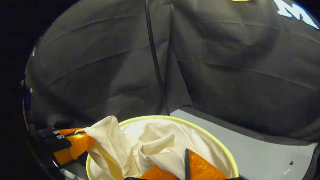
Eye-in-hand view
Prompt: What is the direct line distance between the surface at (167, 65) and the surface at (110, 58)?
Response: 44.2 cm

Prompt: Is the grey floor @ (264, 153) further away from the camera than the surface at (91, 114)?
Response: no

Prompt: Which is at a greater distance from the camera, the surface at (179, 35) or the surface at (251, 73)?
Response: the surface at (179, 35)

Prompt: Please identify which of the surface at (110, 58) and the surface at (167, 65) is nearest the camera.
Response: the surface at (110, 58)

